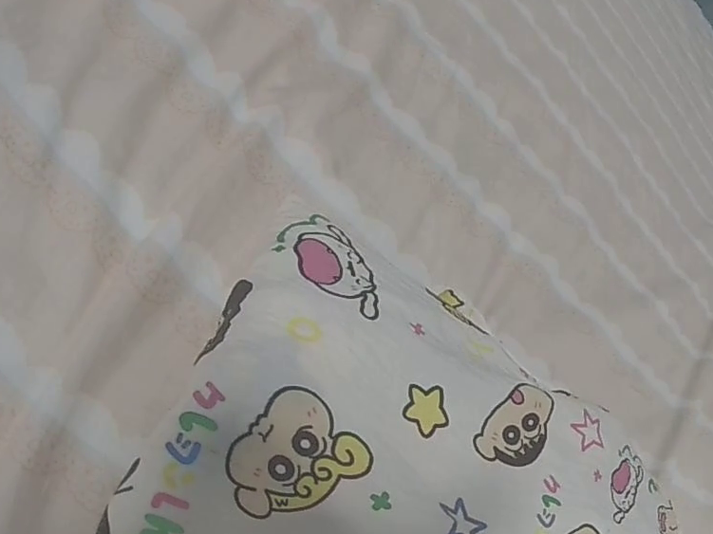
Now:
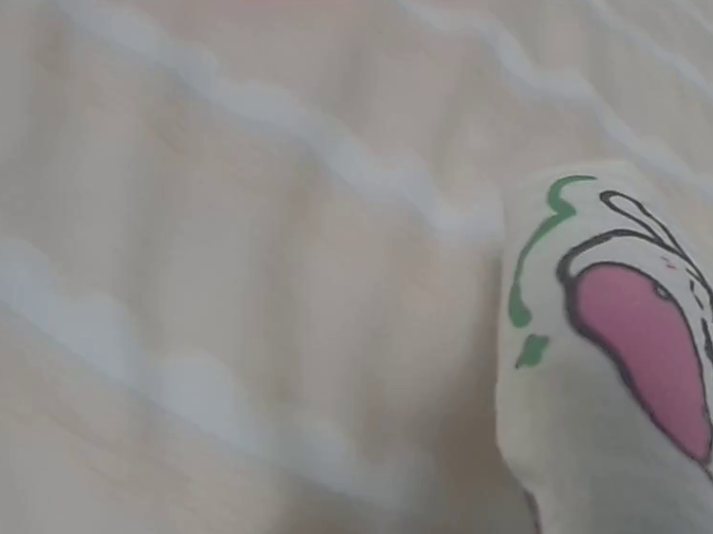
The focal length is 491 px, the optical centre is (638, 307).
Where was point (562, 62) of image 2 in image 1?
[360, 47]
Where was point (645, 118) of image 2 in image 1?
[405, 97]
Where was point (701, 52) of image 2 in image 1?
[483, 69]
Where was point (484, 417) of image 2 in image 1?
[220, 220]
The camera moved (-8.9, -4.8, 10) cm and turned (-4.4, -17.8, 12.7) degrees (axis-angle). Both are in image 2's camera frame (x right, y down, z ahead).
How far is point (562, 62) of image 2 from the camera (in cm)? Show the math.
Same point in image 1: (360, 47)
Lens distortion: too large to triangulate
Depth by eye ≈ 19.3 cm
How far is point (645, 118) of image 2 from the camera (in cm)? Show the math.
Same point in image 1: (405, 97)
Lens distortion: too large to triangulate
Depth by eye ≈ 21.1 cm
